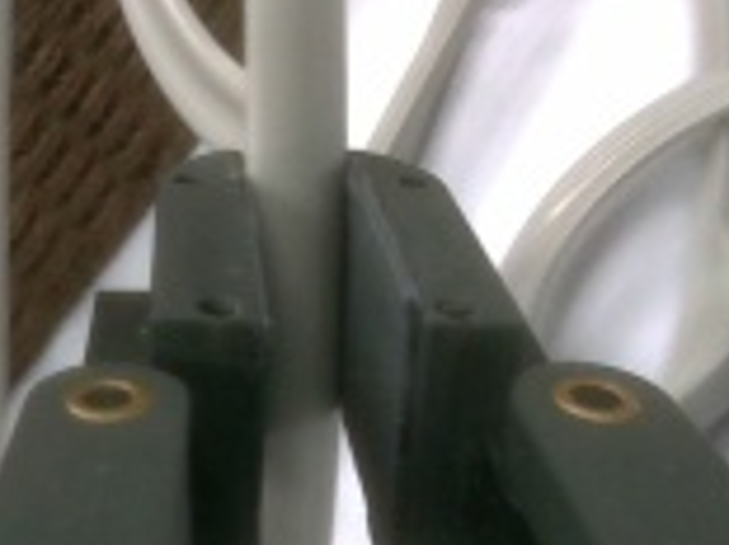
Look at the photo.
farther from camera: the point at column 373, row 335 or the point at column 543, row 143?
the point at column 543, row 143
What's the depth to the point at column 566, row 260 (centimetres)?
23.7 centimetres
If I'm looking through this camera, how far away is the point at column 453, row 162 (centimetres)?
28.1 centimetres
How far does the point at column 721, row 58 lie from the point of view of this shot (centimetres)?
24.6 centimetres
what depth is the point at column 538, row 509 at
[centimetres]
6.9 centimetres
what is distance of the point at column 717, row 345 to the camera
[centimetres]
19.5 centimetres
